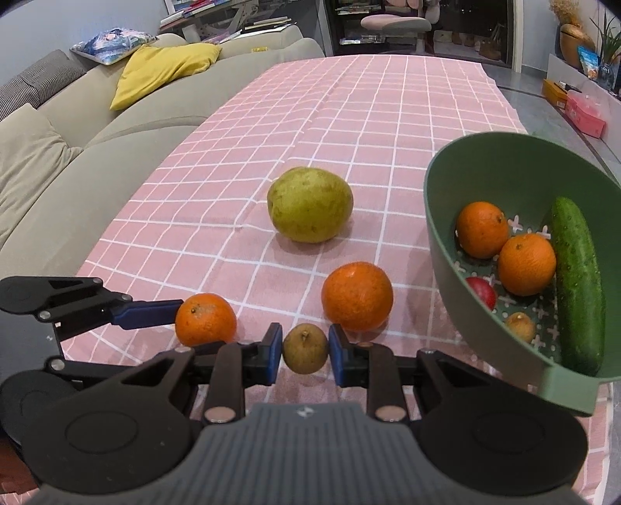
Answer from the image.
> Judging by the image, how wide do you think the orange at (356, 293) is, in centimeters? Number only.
4.4
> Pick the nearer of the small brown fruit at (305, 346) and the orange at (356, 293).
small brown fruit
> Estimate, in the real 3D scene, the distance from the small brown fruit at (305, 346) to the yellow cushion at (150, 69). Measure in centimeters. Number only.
128.6
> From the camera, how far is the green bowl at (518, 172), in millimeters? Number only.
188
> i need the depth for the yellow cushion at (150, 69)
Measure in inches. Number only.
34.3
